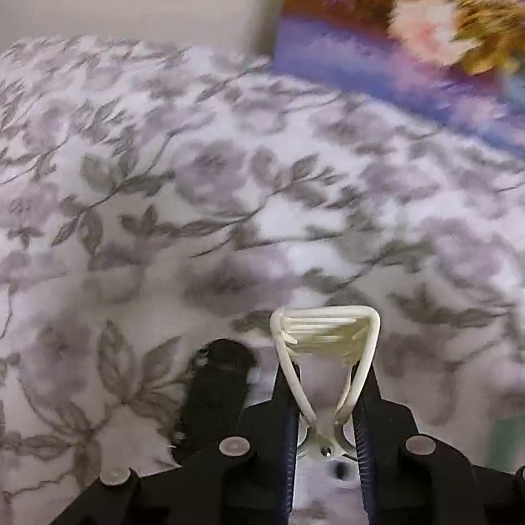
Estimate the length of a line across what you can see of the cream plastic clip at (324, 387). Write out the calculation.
Physical span ≈ 4.8 cm
Endpoints: (324, 307), (324, 458)
Apparent span = 458 - 307 = 151 px
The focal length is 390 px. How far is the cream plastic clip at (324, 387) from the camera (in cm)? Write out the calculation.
Distance from the camera = focal length × physical span / apparent span = 390 × 4.8 / 151 = 12.4 cm
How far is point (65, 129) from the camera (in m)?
0.302
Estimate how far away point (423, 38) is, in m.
0.310
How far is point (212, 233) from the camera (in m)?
0.263
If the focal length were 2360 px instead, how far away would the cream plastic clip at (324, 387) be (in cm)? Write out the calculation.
Distance from the camera = focal length × physical span / apparent span = 2360 × 4.8 / 151 = 75.0 cm
